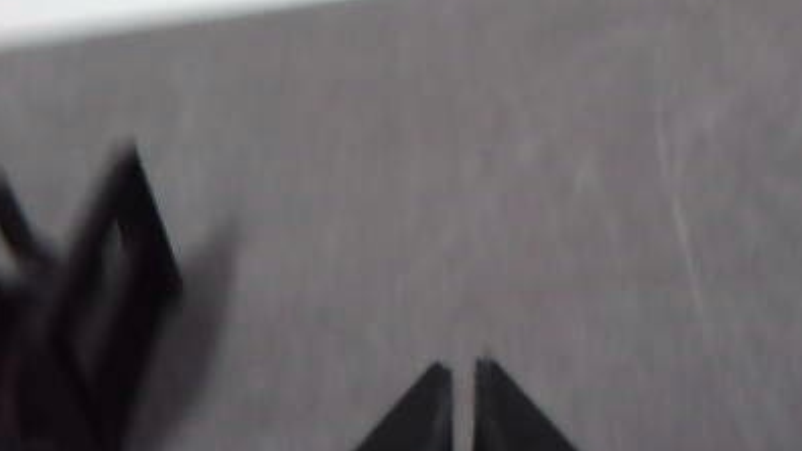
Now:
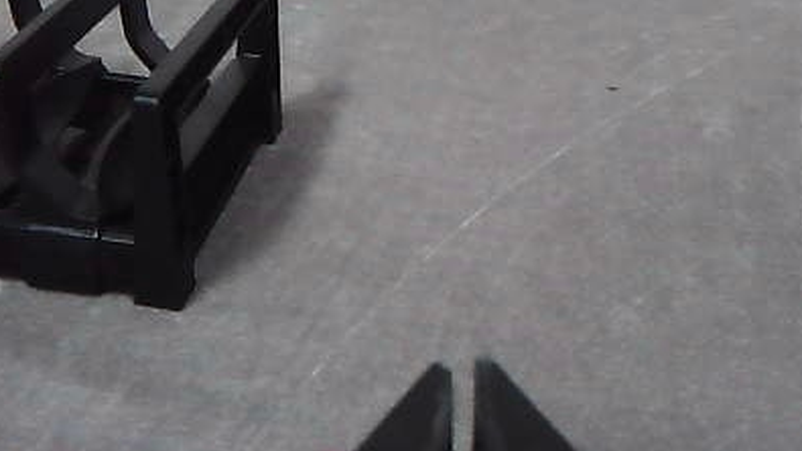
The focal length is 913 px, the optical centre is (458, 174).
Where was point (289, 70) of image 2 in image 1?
[180, 224]
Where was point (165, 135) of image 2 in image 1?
[56, 350]
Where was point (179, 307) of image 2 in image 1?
out of view
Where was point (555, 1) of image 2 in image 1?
[419, 84]
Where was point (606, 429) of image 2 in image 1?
out of view
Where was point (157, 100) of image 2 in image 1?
[43, 320]
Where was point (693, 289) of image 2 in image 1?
[587, 342]
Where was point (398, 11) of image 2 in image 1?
[275, 133]
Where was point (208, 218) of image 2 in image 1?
[126, 398]
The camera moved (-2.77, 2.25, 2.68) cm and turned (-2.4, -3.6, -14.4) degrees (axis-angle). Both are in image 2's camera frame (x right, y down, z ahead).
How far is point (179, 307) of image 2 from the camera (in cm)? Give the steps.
Match in image 1: out of view, so can't triangulate
Estimated depth ≈ 29.8 cm
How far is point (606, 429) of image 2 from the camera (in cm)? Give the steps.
Match in image 1: out of view, so can't triangulate
Estimated depth ≈ 27.0 cm
